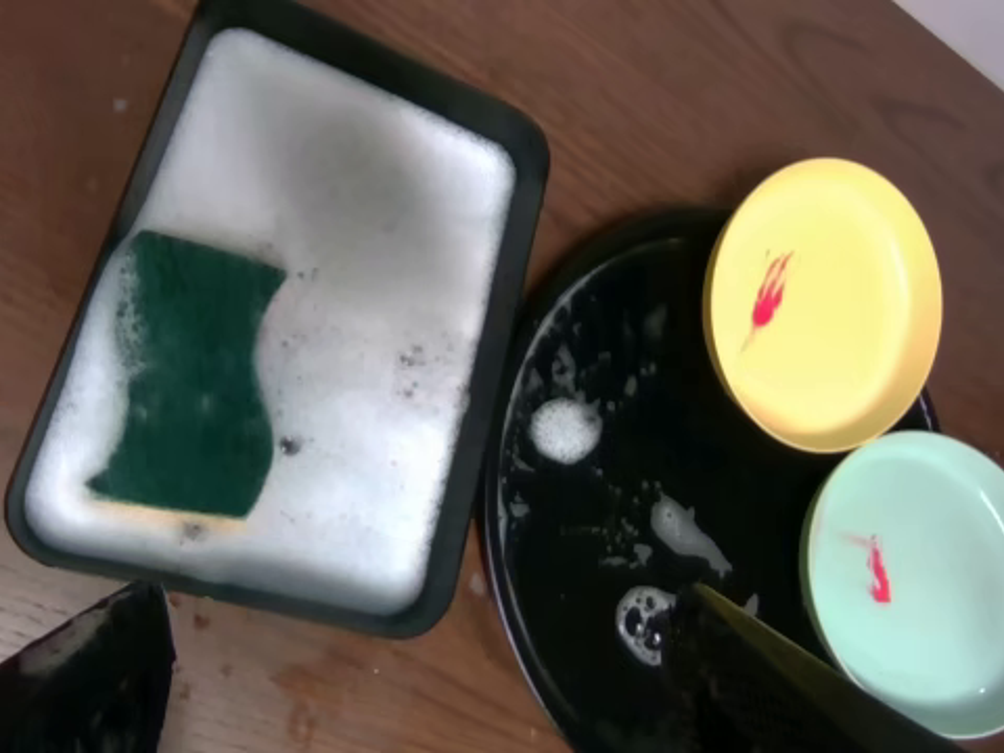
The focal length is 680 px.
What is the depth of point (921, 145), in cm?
53.6
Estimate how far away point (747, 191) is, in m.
0.463
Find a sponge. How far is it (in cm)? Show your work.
Location: (191, 398)
Edges: (173, 508), (217, 250)
Size in the image = sqrt((217 - 173)^2 + (508 - 250)^2) = 262 px
Actual size: about 11.2 cm
Distance = focal length * actual size / size in the image = 680 * 11.2 / 262 = 29.1 cm
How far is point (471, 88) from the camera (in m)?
0.363
